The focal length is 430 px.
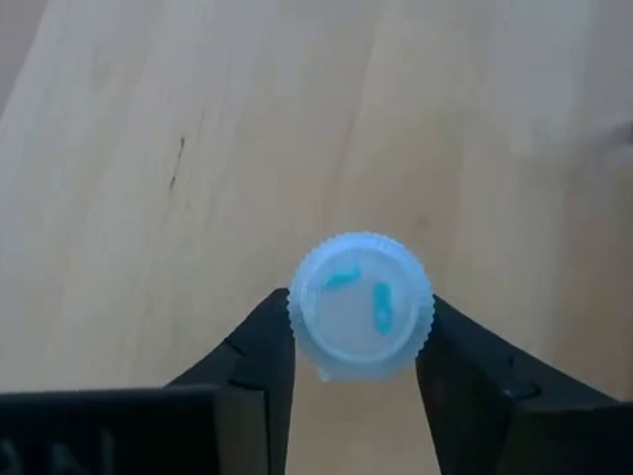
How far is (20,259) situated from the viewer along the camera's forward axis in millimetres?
165

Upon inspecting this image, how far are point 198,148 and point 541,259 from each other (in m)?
0.15

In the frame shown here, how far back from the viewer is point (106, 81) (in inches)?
7.08

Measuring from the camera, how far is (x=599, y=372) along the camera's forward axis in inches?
6.48

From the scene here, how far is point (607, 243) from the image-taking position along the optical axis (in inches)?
6.87

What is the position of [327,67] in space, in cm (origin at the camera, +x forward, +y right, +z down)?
(18.4, 0.5, -7.3)

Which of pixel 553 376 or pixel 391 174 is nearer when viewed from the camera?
pixel 553 376

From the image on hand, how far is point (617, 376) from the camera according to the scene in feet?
0.54

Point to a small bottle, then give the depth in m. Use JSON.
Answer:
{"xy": [361, 304], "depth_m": 0.093}

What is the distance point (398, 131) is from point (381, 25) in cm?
5.0

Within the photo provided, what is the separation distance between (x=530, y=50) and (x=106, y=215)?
196 millimetres

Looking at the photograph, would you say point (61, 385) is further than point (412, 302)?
Yes

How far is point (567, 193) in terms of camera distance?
0.18 metres

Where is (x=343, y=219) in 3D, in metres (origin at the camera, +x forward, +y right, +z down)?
(0.172, 0.011, -0.007)

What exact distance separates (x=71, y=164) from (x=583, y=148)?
0.704ft

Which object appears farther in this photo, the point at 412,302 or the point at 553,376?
the point at 412,302

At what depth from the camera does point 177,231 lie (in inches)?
6.67

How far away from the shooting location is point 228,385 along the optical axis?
60 millimetres
